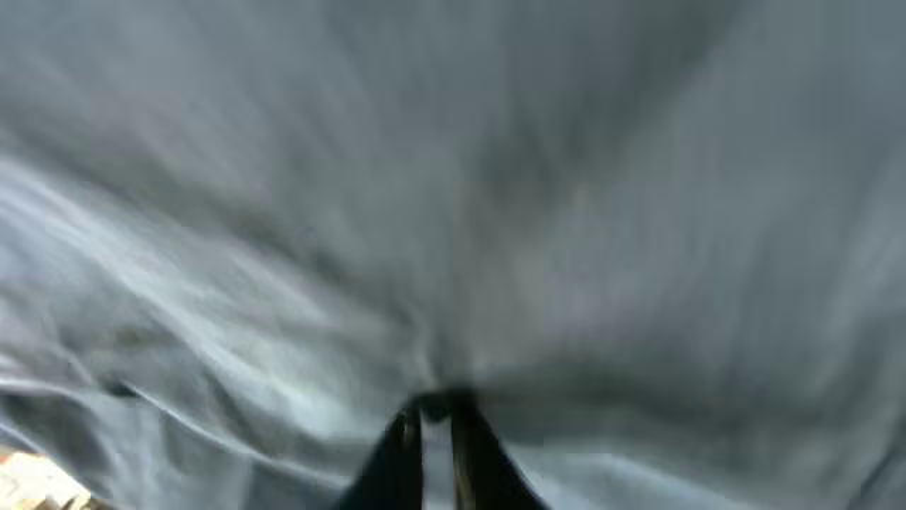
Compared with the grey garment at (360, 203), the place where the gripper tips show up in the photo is lower.
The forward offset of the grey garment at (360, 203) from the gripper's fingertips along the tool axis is 0.8 cm.
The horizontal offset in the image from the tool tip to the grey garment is 1.6 cm to the left.
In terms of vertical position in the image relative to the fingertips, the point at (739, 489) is further down.
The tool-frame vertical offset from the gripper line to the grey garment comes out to 4.4 cm up.
